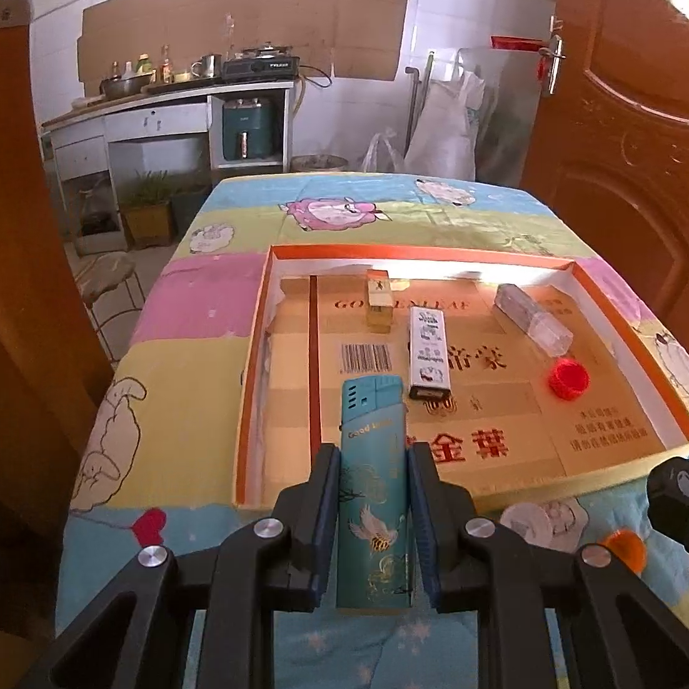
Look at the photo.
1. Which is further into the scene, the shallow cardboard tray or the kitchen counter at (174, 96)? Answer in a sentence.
Depth comparison of the shallow cardboard tray and the kitchen counter: the farther is the kitchen counter.
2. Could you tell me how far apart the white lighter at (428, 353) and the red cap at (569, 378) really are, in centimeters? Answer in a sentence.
The distance of the white lighter at (428, 353) from the red cap is about 10.9 centimetres.
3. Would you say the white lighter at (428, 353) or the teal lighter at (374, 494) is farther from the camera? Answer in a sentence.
For the white lighter at (428, 353) versus the teal lighter at (374, 494), the deeper object is the white lighter.
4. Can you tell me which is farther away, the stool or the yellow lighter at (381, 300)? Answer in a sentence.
Of the stool and the yellow lighter at (381, 300), the camera is farther from the stool.
